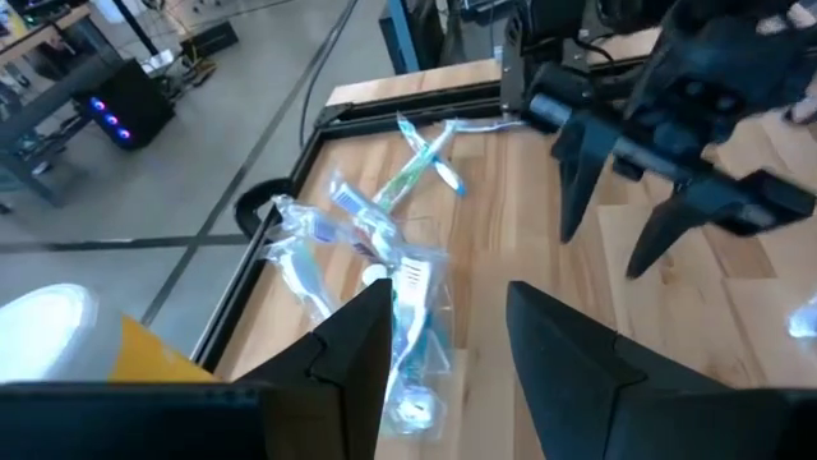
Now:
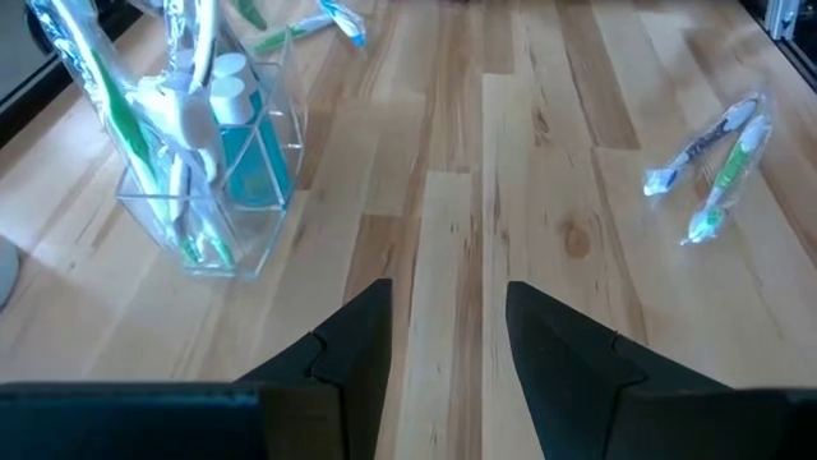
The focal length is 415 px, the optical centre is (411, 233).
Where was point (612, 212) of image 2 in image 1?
[757, 355]
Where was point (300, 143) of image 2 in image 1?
[450, 305]
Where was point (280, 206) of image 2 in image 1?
[447, 370]
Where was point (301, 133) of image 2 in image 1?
[450, 294]
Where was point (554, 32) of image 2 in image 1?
hidden
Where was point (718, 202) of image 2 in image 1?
out of view
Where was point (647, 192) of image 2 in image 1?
[794, 333]
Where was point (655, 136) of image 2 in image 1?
[792, 257]
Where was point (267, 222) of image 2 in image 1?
[439, 383]
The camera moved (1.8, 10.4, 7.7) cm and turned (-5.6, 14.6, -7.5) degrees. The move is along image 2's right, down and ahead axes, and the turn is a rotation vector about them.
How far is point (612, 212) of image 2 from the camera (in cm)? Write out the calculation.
Same point in image 1: (757, 355)
Lens distortion: small
Without the rotation = (757, 355) rotated by (5.6, -14.6, 7.5) degrees = (588, 328)
Disparity in y = 328 - 212 = 116 px
Pixels from centre = 328 - 233 = 95 px
Depth = (focal length × move down - pixels from centre × move ahead) / disparity = (415 × 10.4 - 95 × 7.7) / 116 = (4316 - 731.5) / 116 = 3584.5 / 116 = 30.9 cm
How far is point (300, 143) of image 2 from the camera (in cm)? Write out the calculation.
Same point in image 1: (450, 305)
Lens distortion: small
Without the rotation = (450, 305) rotated by (5.6, -14.6, 7.5) degrees = (337, 262)
Disparity in y = 262 - 143 = 119 px
Pixels from centre = 262 - 233 = 29 px
Depth = (focal length × move down - pixels from centre × move ahead) / disparity = (415 × 10.4 - 29 × 7.7) / 119 = (4316 - 223.3) / 119 = 4092.7 / 119 = 34.4 cm
